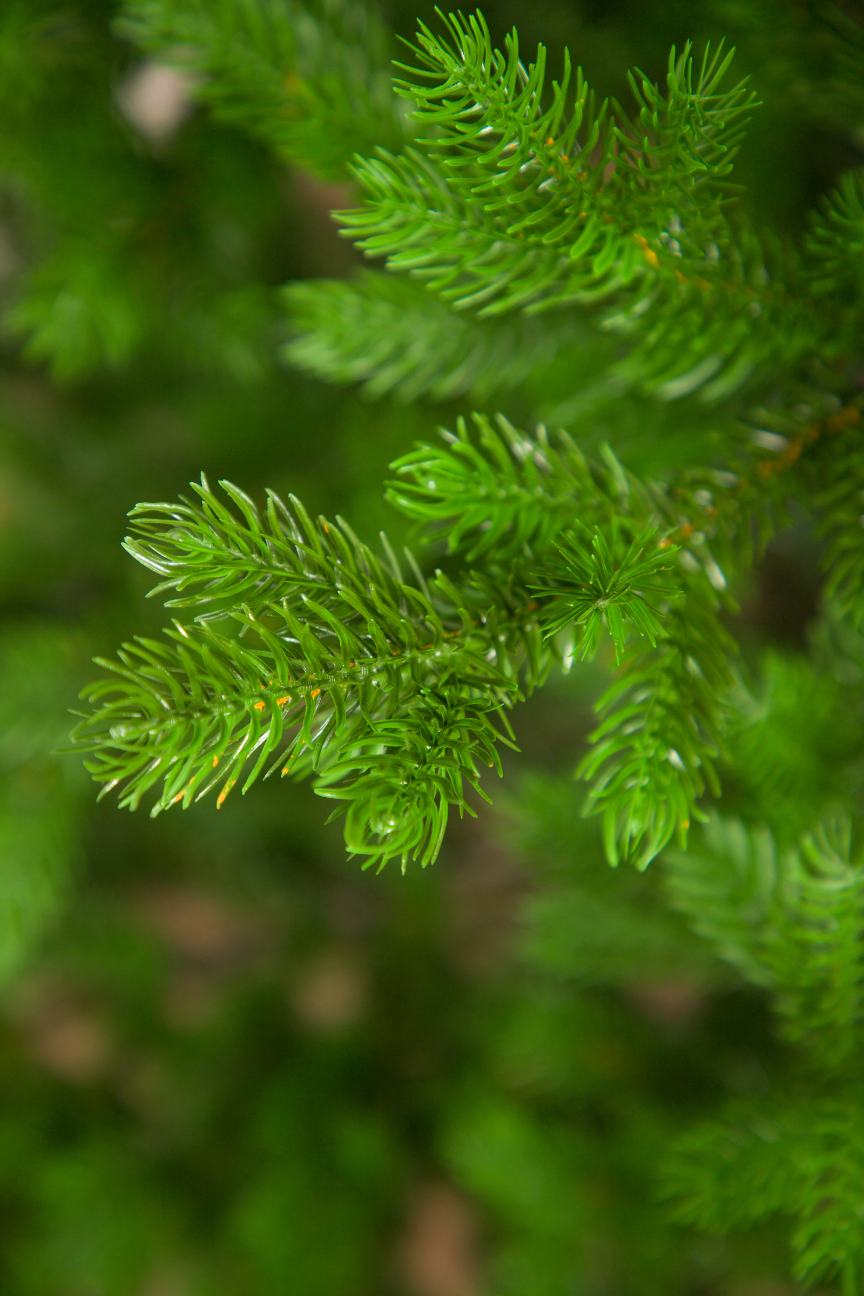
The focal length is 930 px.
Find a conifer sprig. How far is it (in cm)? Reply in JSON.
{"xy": [575, 217], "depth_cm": 22.9}
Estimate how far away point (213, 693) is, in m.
0.216
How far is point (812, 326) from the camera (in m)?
0.265
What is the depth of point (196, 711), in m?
0.214
